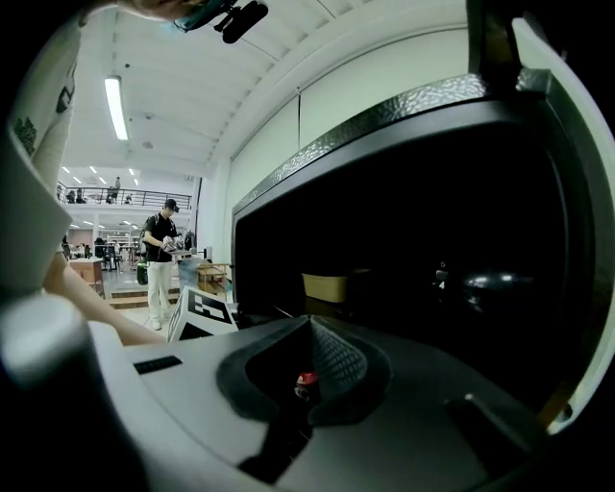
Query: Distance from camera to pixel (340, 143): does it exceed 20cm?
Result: nope
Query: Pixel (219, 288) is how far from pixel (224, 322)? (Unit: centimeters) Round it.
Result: about 200cm
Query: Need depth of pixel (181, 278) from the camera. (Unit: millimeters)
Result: about 1711mm
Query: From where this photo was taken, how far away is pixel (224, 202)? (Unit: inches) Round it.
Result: about 87in
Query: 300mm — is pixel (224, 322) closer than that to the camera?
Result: yep
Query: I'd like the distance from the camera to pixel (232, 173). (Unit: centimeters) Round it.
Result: about 220cm
